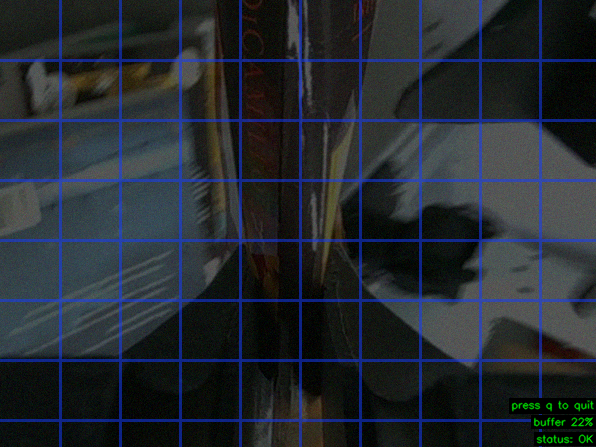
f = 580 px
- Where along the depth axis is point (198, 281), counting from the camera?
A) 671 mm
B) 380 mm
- B) 380 mm
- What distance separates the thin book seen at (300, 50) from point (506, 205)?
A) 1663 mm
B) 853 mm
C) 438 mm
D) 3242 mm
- B) 853 mm
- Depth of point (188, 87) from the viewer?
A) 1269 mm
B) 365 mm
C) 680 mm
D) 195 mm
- B) 365 mm
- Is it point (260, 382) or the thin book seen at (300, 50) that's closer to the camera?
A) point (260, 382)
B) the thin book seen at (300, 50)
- B) the thin book seen at (300, 50)
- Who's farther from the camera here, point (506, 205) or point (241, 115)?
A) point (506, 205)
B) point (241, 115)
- A) point (506, 205)
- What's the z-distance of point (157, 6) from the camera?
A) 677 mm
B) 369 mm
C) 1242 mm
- B) 369 mm
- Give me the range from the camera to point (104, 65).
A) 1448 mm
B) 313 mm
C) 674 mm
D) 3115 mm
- B) 313 mm
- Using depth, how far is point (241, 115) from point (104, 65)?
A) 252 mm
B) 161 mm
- A) 252 mm
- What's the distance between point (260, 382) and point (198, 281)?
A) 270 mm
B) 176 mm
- A) 270 mm
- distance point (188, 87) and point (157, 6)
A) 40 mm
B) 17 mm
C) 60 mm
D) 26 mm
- C) 60 mm
